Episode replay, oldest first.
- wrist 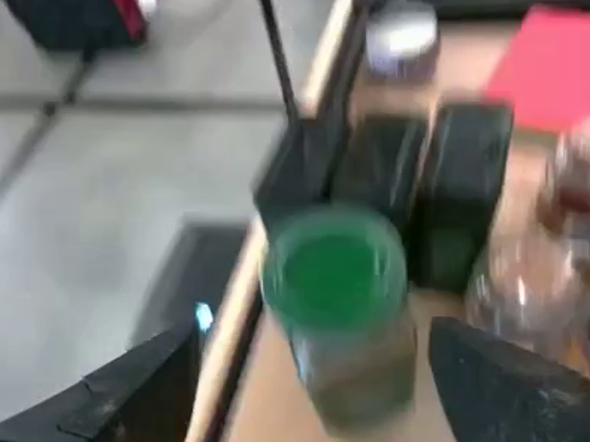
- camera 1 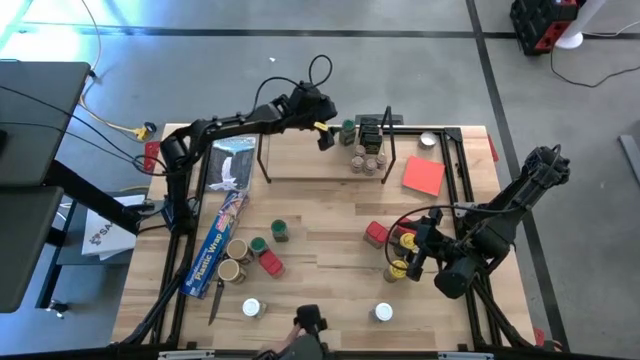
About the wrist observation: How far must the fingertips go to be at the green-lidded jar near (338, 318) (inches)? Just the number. 0.9
